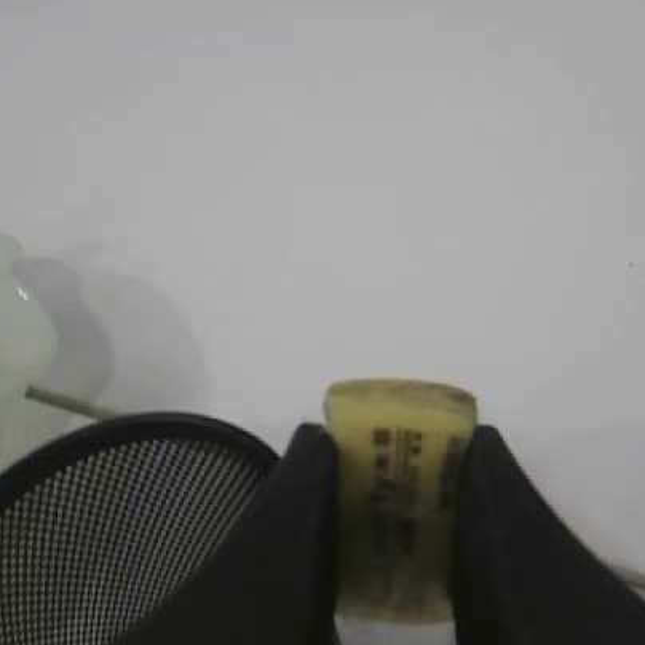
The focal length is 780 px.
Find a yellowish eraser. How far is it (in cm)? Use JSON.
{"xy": [396, 489], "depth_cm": 10.6}
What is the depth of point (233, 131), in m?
0.471
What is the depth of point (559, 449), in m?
0.285
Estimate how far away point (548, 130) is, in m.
0.435
